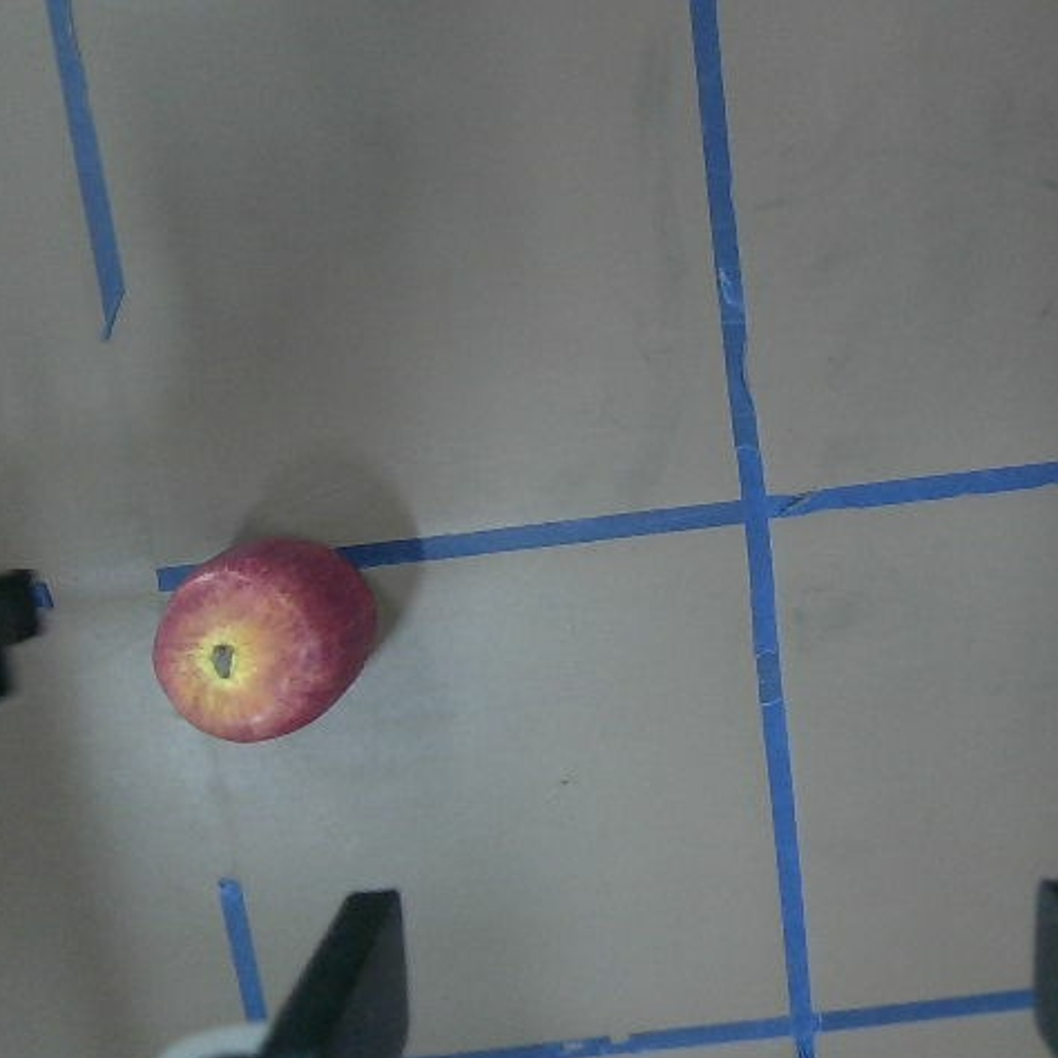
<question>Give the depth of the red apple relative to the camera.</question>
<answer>~36.9 cm.</answer>
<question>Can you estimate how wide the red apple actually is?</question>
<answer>~8.1 cm.</answer>
